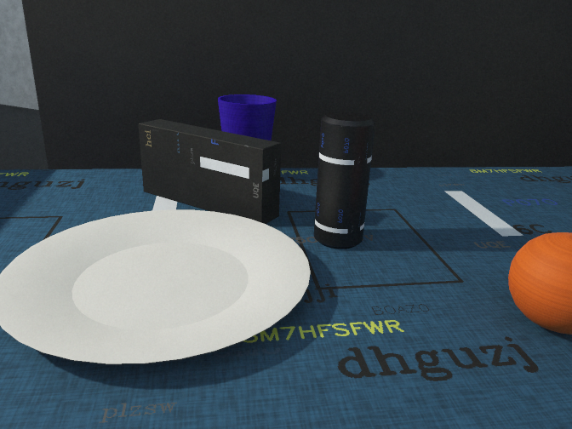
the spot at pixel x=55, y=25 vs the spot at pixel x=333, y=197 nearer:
the spot at pixel x=333, y=197
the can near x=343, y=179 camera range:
18.5 inches
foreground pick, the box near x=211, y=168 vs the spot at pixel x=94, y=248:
the spot at pixel x=94, y=248
